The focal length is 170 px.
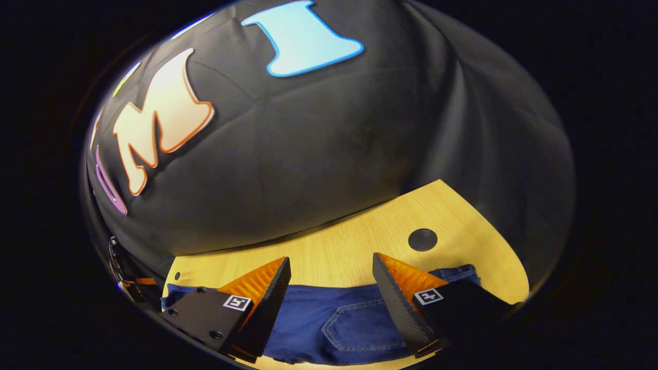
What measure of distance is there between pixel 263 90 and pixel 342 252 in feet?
1.29

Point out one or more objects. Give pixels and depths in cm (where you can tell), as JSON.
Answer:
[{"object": "table", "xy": [350, 246], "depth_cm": 33.6}, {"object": "waist", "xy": [458, 272]}]

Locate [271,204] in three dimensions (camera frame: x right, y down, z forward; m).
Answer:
(-0.119, 0.045, 0.328)

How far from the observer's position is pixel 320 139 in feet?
0.92

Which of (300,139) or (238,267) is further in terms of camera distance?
(238,267)

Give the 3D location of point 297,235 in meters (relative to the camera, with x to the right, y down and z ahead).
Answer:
(-0.084, 0.152, 0.414)

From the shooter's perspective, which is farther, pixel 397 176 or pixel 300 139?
pixel 397 176

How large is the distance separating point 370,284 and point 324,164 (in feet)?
0.86

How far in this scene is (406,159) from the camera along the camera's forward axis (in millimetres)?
358

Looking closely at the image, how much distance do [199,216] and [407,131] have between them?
0.56 metres

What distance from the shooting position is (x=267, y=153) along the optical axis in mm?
272

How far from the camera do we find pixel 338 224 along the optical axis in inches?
15.98

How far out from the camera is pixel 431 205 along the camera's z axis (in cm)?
34.2

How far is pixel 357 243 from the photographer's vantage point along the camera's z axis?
1.110 feet

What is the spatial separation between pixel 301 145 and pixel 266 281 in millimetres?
242

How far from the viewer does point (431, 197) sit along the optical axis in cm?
36.1

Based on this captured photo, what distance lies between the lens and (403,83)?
25.8cm
